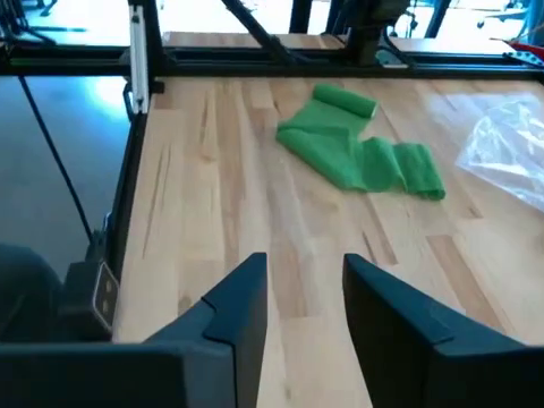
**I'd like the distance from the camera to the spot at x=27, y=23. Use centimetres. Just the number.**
240.8

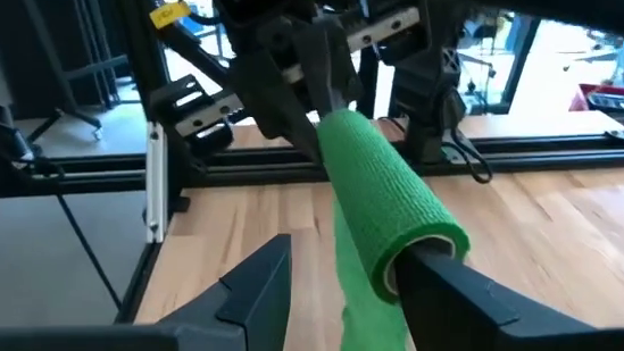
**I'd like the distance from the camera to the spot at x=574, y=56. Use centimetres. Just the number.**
316.1

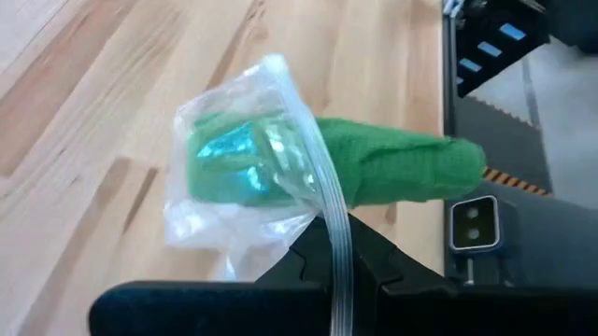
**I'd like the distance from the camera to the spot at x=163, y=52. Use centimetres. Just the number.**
24.5

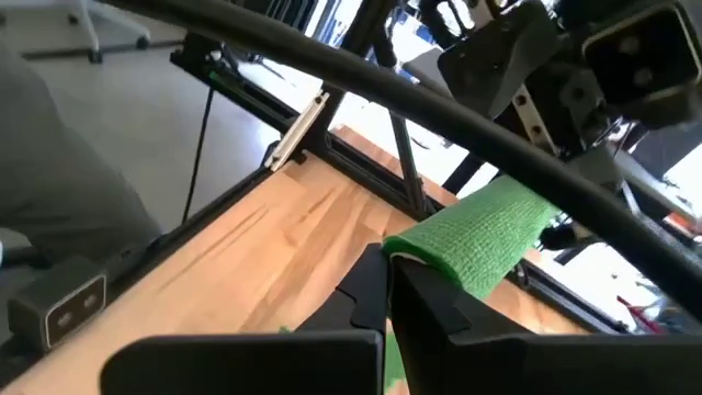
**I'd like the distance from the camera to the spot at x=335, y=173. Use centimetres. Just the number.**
62.0

